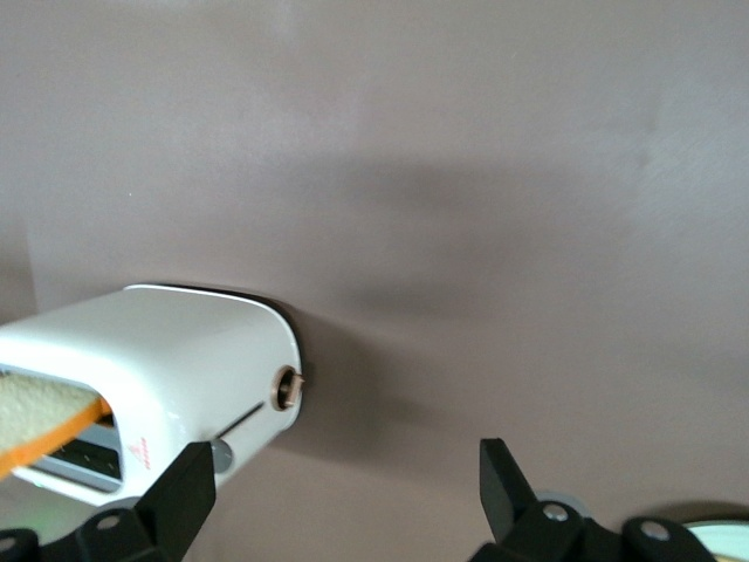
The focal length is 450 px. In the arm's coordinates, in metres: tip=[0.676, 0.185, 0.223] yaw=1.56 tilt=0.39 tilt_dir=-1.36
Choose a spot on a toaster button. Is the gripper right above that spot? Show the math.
Toaster button: at (287, 388)
Spot straight below the gripper: (473, 291)
Offset right in the picture: about -0.152 m
Offset up in the picture: about -0.088 m
Picture right, in the arm's axes = (cos(yaw), sin(yaw)) = (cos(1.56), sin(1.56)) = (0.011, 1.000)
Picture up, in the arm's axes = (-sin(yaw), cos(yaw)) = (-1.000, 0.011)
Move = offset right * picture right + offset up * picture up = -0.152 * (0.011, 1.000) + (-0.088) * (-1.000, 0.011) = (0.086, -0.153) m
Goal = tip + move = (0.676, 0.185) + (0.086, -0.153) = (0.762, 0.032) m
Distance to move = sqrt(0.086^2 + (-0.153)^2) = 0.176 m
Lined up (within 0.02 m)? 0.176 >= 0.02, so no
